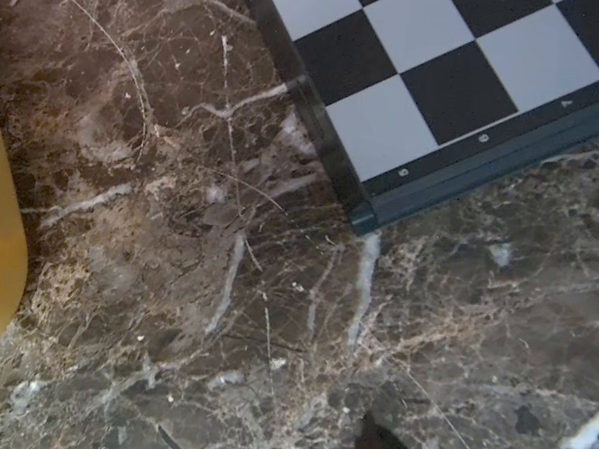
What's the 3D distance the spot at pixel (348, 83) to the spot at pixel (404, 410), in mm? 117 mm
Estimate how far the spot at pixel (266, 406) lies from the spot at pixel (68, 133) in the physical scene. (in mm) 146 mm
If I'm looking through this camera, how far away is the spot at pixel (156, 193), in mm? 204 mm
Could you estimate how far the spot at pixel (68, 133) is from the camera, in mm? 204 mm
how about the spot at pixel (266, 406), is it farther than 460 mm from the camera nope
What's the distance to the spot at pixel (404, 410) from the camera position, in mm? 201 mm
